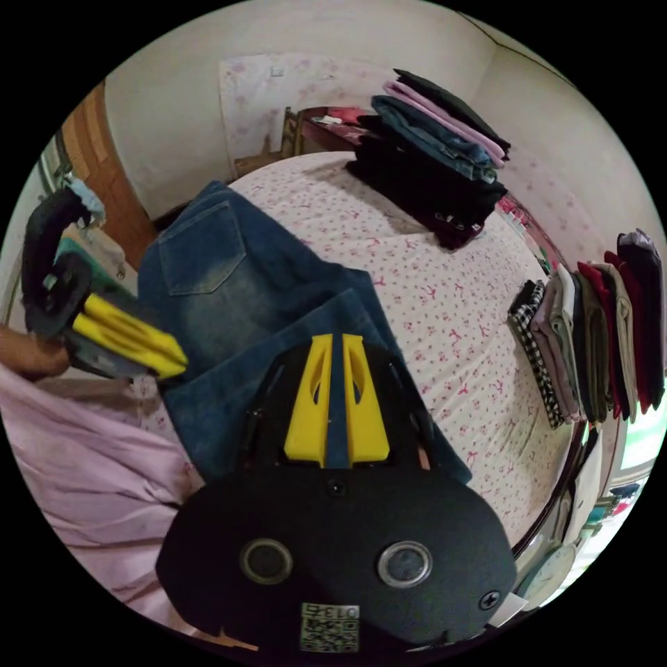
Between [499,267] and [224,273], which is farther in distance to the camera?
[499,267]

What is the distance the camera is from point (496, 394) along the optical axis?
293mm

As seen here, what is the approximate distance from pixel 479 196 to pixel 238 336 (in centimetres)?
53.7

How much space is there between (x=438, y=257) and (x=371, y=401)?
428 mm

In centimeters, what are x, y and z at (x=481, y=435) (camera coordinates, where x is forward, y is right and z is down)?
(26.2, 27.1, 17.5)

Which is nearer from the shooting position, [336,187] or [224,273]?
[224,273]

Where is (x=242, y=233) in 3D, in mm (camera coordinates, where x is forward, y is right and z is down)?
(278, -151, -177)

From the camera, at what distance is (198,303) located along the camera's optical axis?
24.7cm

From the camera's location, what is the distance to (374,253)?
1.130 ft

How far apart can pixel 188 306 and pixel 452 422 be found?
452mm

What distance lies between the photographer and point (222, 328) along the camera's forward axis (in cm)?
24.4

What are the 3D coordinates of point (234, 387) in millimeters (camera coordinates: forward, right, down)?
(218, -120, 59)

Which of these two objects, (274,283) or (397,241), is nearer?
(274,283)

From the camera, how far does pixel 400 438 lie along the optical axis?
0.063 m

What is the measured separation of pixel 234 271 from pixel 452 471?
1.460 feet

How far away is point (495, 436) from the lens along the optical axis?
0.869 ft

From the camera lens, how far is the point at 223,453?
0.188 meters

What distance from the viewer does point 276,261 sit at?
272 mm

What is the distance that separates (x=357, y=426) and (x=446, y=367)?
291 mm

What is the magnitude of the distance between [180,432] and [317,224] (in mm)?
418

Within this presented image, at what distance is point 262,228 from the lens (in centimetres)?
28.6
